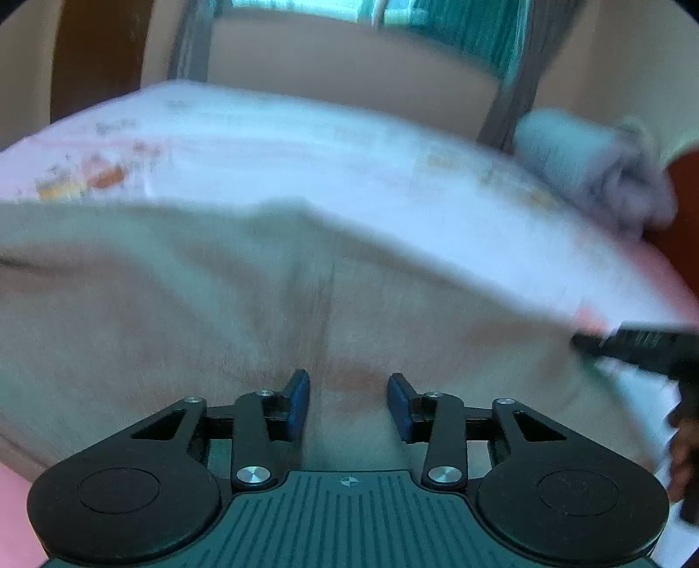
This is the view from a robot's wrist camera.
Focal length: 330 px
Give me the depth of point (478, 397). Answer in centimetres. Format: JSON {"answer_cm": 16.5}
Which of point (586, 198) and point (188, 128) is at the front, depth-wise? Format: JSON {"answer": "point (188, 128)"}
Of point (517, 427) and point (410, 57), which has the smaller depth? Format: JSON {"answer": "point (517, 427)"}
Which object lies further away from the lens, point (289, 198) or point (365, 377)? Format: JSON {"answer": "point (289, 198)"}
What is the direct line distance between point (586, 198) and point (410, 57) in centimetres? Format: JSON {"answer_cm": 115.1}
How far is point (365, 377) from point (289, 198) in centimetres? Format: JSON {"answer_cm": 24.0}
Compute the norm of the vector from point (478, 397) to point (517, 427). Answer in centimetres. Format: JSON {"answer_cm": 9.3}
